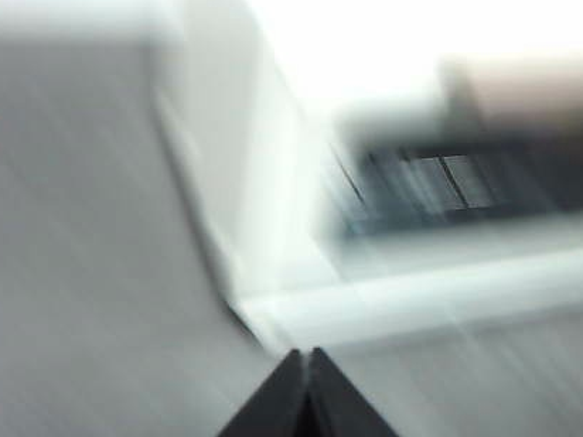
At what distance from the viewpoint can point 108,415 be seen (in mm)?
362

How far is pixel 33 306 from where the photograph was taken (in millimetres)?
421

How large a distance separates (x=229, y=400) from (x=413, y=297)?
127 millimetres

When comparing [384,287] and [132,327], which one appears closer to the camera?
[384,287]

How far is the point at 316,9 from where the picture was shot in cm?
31.1

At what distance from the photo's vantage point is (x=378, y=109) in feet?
0.977

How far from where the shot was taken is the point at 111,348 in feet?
1.311

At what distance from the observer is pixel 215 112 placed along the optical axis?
0.411m

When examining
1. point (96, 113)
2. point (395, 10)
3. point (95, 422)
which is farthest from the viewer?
point (96, 113)

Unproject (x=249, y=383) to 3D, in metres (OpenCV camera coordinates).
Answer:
(-0.025, 0.100, 0.392)

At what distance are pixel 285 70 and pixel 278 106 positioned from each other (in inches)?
0.78

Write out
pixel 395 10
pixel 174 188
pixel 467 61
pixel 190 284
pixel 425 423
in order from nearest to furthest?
pixel 467 61 < pixel 395 10 < pixel 425 423 < pixel 190 284 < pixel 174 188

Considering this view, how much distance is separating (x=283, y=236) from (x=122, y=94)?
39.9 centimetres

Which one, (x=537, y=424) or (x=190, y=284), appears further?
(x=190, y=284)

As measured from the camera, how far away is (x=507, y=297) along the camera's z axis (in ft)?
1.419

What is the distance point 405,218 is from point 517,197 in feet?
0.237

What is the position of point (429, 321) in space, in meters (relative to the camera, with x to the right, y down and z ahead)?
(0.090, 0.068, 0.419)

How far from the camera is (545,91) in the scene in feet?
1.017

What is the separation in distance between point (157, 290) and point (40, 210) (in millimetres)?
129

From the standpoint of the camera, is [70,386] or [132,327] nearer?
[70,386]

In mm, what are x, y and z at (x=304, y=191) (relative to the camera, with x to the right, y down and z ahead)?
(7, -13, 317)

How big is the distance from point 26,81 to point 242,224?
39.3 centimetres

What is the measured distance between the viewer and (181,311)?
43.1 centimetres
